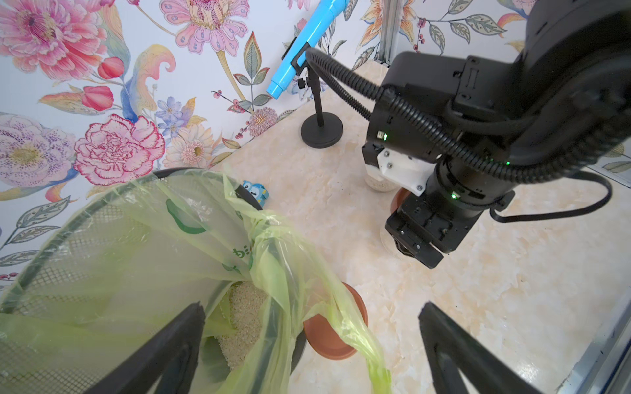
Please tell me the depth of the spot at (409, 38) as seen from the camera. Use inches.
26 inches, roughly.

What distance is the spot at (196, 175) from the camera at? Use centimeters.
22 centimeters.

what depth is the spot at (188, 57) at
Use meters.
It's roughly 0.42 meters from the lens.

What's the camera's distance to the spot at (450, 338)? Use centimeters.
8 centimeters or so.

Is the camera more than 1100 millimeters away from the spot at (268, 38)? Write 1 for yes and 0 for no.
0

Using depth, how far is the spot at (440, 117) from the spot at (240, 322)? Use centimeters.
39 centimeters or so.

